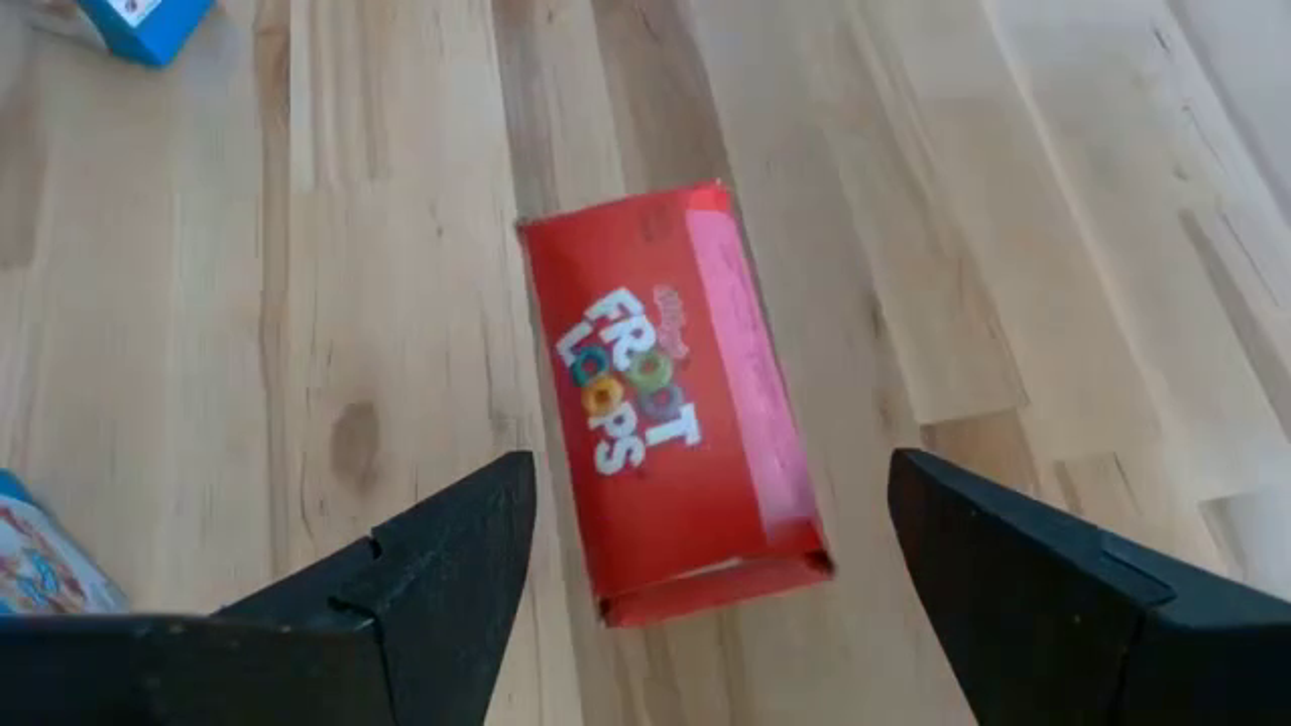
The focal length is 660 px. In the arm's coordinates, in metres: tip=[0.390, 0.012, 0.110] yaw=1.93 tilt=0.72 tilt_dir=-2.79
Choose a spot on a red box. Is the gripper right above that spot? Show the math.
Red box: pixel (676, 400)
Going straight down, the gripper lands at: (722, 475)
Offset right in the image ≈ -0.008 m
Offset up in the image ≈ 0.009 m
Image right, in the arm's axes = (cos(yaw), sin(yaw)) = (cos(1.93), sin(1.93)) = (-0.352, 0.936)
Image up, in the arm's axes = (-sin(yaw), cos(yaw)) = (-0.936, -0.352)
Move = offset right × image right + offset up × image up = -0.008 × (-0.352, 0.936) + 0.009 × (-0.936, -0.352) = (-0.006, -0.011) m
New position = tip + move = (0.390, 0.012) + (-0.006, -0.011) = (0.384, 0.001) m
Distance to move = √((-0.006)² + (-0.011)²) = 0.013 m
Lined up (within 0.02 m)? 0.013 < 0.02, so yes
